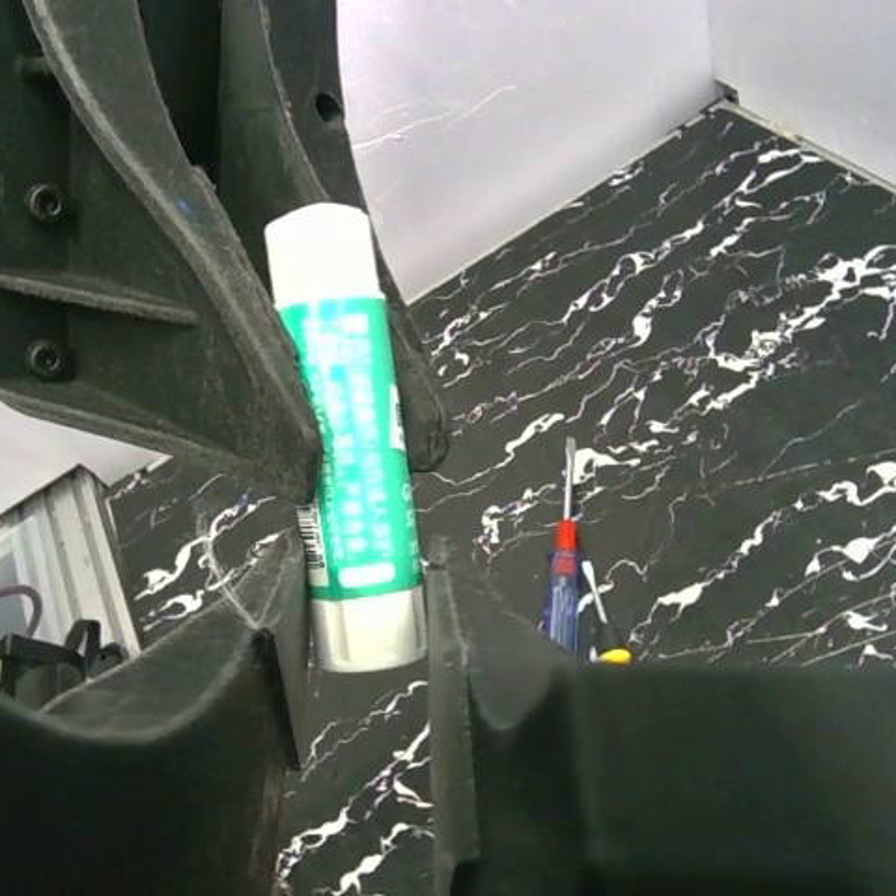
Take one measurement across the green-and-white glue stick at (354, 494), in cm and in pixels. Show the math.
Real size ≈ 7.5 cm
Endpoints: (318, 203), (377, 670)
Apparent size = √((377 − 318)² + (670 − 203)²) = 471 px
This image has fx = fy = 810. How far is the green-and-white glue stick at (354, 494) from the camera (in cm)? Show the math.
Depth = focal length × real size / apparent size = 810 × 7.5 / 471 = 12.9 cm
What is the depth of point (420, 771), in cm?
50.9
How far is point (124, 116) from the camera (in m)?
0.132
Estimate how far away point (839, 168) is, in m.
0.689
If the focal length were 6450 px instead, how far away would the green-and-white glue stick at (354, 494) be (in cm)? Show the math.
Depth = focal length × real size / apparent size = 6450 × 7.5 / 471 = 102.7 cm
